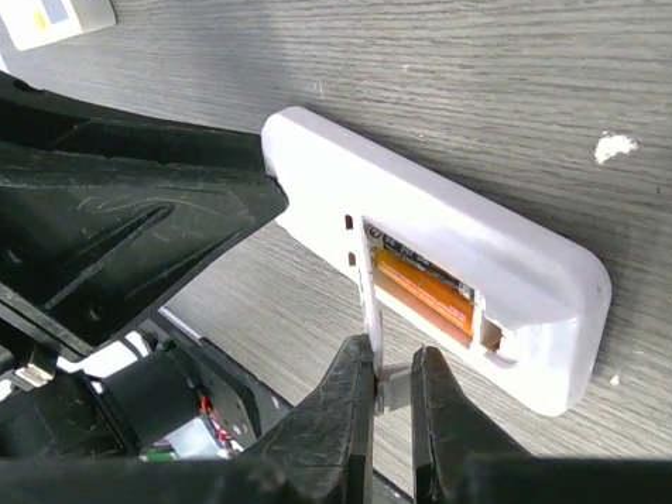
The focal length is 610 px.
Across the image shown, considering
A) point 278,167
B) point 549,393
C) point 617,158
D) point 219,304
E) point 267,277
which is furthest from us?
point 219,304

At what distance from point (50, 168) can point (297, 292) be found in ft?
0.44

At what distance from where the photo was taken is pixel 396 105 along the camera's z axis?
0.18 m

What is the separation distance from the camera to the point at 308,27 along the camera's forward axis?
195 millimetres

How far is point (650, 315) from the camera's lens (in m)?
0.13

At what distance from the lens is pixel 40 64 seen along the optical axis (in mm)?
477

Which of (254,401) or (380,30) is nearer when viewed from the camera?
(380,30)

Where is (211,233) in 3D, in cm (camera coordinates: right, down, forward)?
(-4.0, -0.6, 20.7)

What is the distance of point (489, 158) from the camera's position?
15.5 centimetres

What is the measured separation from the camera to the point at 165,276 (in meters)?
0.21

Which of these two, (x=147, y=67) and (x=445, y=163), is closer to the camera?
(x=445, y=163)

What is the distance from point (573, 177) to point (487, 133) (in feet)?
0.09

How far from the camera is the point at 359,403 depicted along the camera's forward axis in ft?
0.33

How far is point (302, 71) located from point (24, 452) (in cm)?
33.8

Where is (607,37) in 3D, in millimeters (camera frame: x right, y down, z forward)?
(53, -42, 116)

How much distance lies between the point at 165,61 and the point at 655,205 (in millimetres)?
237

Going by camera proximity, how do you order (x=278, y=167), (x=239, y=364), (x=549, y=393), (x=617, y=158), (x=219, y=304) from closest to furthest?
(x=617, y=158) < (x=549, y=393) < (x=278, y=167) < (x=219, y=304) < (x=239, y=364)

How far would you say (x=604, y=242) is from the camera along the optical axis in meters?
0.14

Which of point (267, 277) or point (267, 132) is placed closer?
point (267, 132)

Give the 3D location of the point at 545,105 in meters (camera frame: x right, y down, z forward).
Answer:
(0.047, -0.033, 0.134)

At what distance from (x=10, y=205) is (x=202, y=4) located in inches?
4.23

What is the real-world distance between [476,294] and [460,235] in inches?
0.61

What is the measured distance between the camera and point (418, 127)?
0.17m
